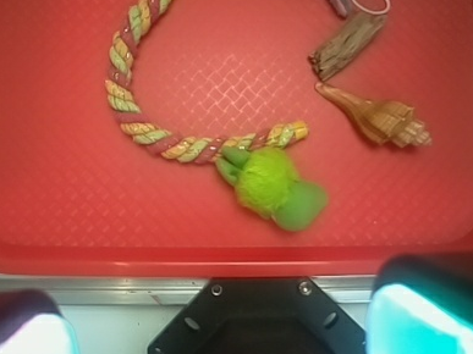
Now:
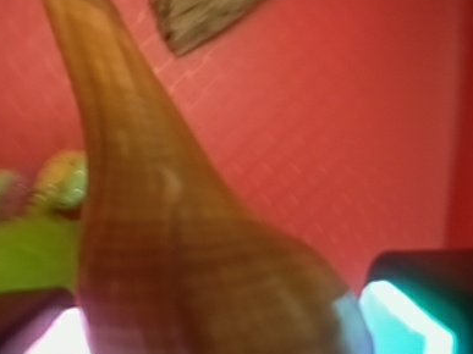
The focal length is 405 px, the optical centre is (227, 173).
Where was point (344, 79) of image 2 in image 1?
[407, 85]
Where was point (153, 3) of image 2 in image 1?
[310, 58]
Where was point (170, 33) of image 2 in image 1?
[320, 71]
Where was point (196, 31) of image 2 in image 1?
[332, 68]
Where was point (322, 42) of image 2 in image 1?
[393, 67]
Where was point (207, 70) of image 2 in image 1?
[336, 86]
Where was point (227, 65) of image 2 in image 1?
[346, 83]
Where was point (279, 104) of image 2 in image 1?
[373, 100]
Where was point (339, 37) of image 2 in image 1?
[402, 64]
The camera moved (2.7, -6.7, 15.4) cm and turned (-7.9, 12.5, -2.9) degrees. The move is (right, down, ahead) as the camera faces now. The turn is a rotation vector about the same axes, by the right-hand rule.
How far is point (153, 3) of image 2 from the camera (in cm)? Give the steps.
Same point in image 1: (310, 58)
Lens distortion: small
Corrected for the turn = (310, 58) rotated by (7.9, -12.5, 2.9) degrees = (230, 0)
Disparity in x = 230 - 153 = 77 px
Pixels from centre = 230 - 227 = 3 px
Depth = (focal length · move right - pixels from centre · move ahead) / disparity = (405 · 2.7 - 3 · 15.4) / 77 = (1093.5 - 46.2) / 77 = 1047.3 / 77 = 13.6 cm
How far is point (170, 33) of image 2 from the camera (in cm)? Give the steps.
Same point in image 1: (320, 71)
Lens distortion: small
Corrected for the turn = (320, 71) rotated by (7.9, -12.5, 2.9) degrees = (239, 15)
Disparity in x = 239 - 170 = 69 px
Pixels from centre = 239 - 227 = 12 px
Depth = (focal length · move right - pixels from centre · move ahead) / disparity = (405 · 2.7 - 12 · 15.4) / 69 = (1093.5 - 184.8) / 69 = 908.7 / 69 = 13.2 cm
